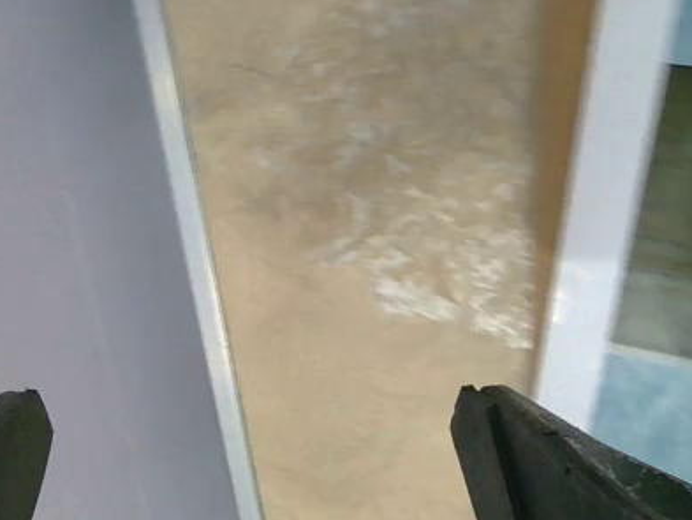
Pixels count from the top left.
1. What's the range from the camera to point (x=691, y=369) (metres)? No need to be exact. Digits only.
0.18
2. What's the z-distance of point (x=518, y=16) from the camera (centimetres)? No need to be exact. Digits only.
17
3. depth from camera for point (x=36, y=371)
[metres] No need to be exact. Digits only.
0.22
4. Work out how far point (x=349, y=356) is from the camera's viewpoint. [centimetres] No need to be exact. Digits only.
22
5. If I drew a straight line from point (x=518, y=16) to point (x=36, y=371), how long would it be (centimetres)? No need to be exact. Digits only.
17
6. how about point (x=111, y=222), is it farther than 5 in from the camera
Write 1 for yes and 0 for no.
1
